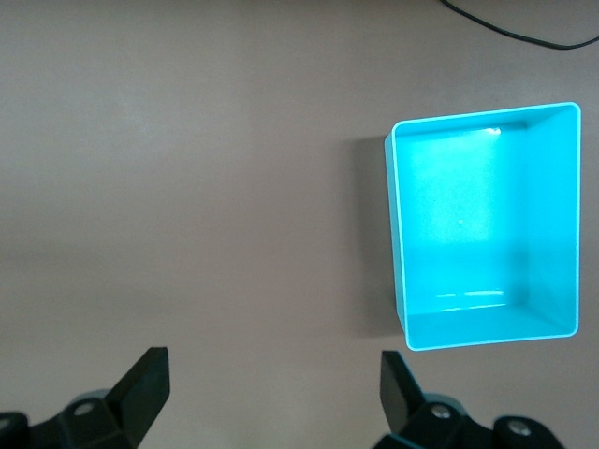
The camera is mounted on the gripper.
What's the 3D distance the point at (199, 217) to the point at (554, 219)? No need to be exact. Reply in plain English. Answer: ~21 inches
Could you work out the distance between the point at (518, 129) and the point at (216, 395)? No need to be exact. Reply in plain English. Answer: Roughly 27 inches in a straight line.
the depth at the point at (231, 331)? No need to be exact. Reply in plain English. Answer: Somewhere near 25 inches.
